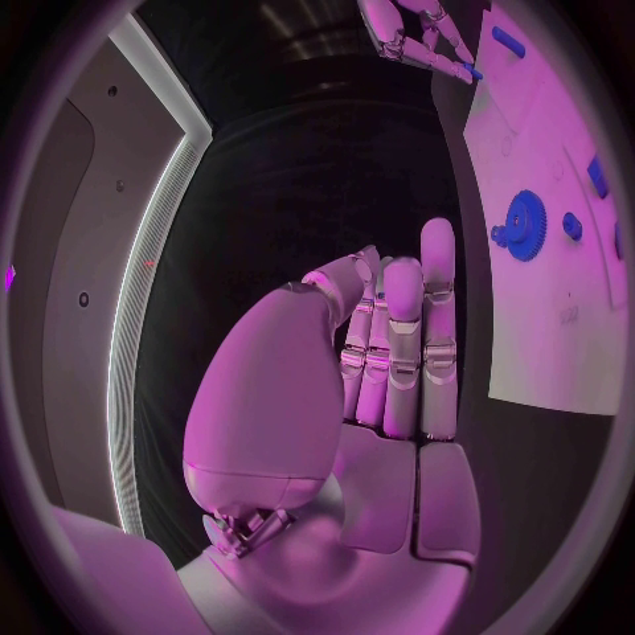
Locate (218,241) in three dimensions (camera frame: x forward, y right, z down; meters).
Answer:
(0.773, -0.494, -0.302)

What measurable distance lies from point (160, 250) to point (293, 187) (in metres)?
1.02

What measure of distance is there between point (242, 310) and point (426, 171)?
2.726 feet

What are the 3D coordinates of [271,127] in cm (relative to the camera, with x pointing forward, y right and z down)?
(82.5, -28.8, -91.0)

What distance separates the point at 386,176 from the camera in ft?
1.88

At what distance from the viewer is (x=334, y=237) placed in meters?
0.59

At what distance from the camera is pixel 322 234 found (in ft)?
2.00

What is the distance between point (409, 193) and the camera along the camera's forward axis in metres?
0.54

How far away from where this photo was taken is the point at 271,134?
810 millimetres

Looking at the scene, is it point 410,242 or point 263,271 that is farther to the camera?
point 263,271

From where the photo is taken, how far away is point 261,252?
680 mm

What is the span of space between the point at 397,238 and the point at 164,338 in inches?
46.75

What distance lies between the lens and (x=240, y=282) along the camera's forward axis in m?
0.69

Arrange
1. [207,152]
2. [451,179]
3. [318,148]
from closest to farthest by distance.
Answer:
[451,179] → [318,148] → [207,152]

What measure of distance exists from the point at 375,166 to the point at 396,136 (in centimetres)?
18.6

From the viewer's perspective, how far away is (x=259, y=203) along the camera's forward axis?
2.390 ft

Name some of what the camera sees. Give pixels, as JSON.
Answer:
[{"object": "gear", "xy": [524, 222]}]
